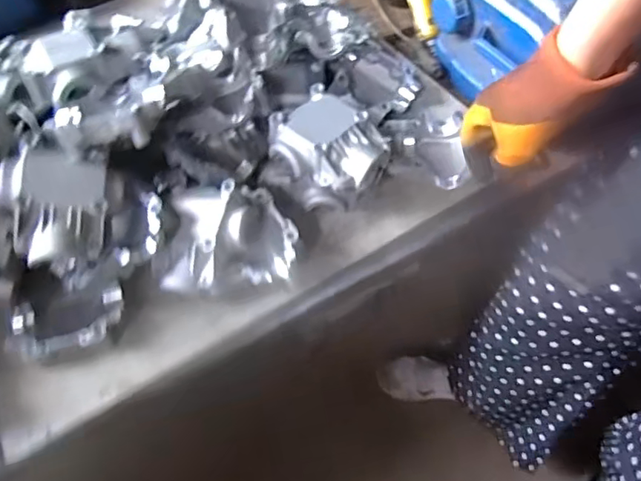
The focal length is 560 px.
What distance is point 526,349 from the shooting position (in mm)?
744

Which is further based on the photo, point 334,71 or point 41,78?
point 334,71

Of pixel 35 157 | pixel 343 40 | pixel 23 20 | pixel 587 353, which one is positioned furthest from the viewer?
pixel 23 20

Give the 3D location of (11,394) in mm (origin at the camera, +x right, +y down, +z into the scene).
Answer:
(-365, 182, 647)

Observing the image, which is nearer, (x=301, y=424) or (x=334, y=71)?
(x=334, y=71)

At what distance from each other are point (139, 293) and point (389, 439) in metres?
0.611

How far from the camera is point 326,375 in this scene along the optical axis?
3.744 ft

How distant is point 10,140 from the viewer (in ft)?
2.148

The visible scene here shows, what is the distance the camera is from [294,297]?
0.724 m

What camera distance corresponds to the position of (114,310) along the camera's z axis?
2.193 feet

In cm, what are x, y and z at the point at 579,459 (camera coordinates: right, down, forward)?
(45.8, 38.8, 100.6)

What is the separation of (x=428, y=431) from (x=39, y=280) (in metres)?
0.762

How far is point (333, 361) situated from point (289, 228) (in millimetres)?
510

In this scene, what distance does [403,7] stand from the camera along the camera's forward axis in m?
1.049

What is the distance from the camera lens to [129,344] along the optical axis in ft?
2.237

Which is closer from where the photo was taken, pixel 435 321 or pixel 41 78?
pixel 41 78

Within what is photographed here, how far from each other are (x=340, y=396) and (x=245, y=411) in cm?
19.4

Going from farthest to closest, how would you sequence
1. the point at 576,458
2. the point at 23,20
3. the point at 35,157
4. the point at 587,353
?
the point at 23,20
the point at 576,458
the point at 587,353
the point at 35,157

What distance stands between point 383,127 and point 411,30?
307mm

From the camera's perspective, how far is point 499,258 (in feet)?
3.769

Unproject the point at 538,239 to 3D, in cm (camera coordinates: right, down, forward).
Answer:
(24.9, -0.2, 64.8)

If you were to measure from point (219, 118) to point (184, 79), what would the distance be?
6.6 cm

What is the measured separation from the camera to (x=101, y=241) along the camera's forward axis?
651 millimetres
